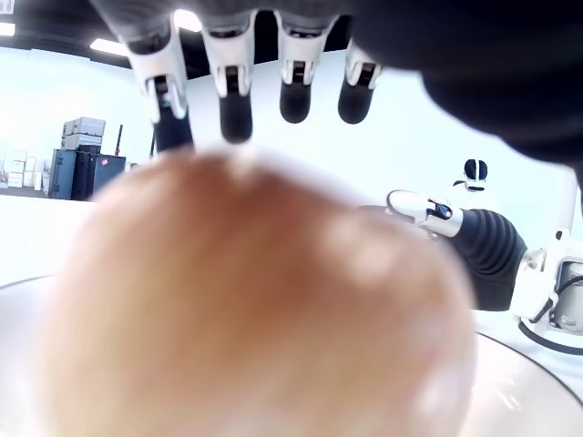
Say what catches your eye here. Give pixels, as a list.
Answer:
- apple (254, 300)

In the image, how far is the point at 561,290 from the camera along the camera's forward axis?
19.8 cm

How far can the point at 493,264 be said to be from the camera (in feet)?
0.704

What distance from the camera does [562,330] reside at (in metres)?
0.196

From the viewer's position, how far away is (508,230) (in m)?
0.212

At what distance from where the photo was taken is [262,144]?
351.5 centimetres
